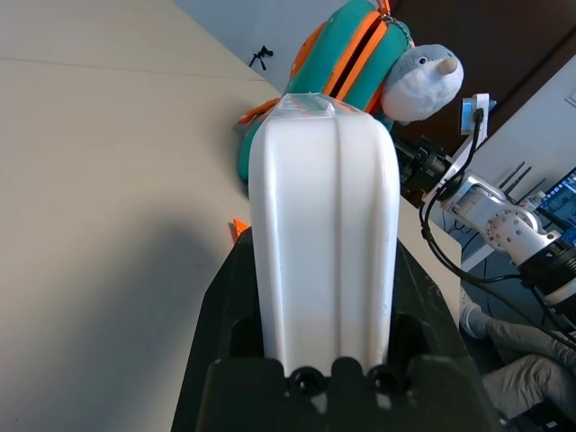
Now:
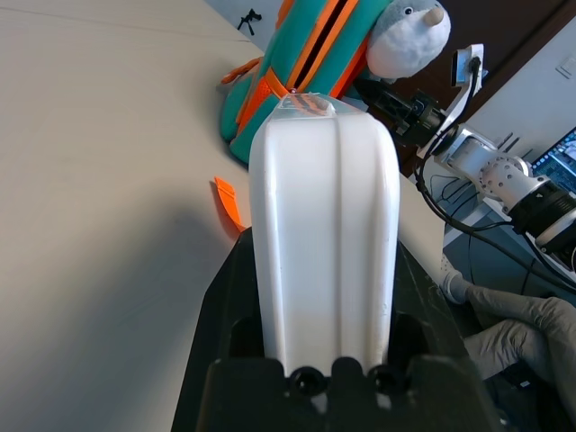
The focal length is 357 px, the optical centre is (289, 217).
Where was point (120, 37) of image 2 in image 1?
[144, 83]
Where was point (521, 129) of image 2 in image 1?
[533, 158]
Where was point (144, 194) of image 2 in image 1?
[166, 239]
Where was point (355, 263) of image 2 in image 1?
moved
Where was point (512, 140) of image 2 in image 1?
[524, 170]
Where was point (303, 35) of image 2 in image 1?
[320, 83]
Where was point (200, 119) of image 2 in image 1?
[219, 160]
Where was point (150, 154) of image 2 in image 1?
[172, 197]
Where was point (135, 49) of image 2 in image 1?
[158, 95]
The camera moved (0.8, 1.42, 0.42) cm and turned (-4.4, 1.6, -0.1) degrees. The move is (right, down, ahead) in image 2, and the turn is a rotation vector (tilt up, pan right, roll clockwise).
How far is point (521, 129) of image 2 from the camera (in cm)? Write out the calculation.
In image 1: (533, 158)
Lens distortion: small
Without the rotation = (533, 158) rotated by (4.4, -1.6, 0.1) degrees = (522, 131)
Shift in y = 131 − 129 = 2 px, too small to triangulate
Estimated depth ≈ 234.5 cm
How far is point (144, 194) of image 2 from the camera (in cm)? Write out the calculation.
In image 1: (166, 239)
Lens distortion: small
Without the rotation = (166, 239) rotated by (4.4, -1.6, 0.1) degrees = (155, 211)
Shift in y = 211 − 194 = 17 px
Pixels from centre = 211 − 217 = -6 px
Depth = (focal length × move down − pixels from centre × move ahead) / shift = (357 × 1.42 − (-6) × 0.42) / 17 = (506.94 − (-2.52)) / 17 = 509.46 / 17 = 30.0 cm
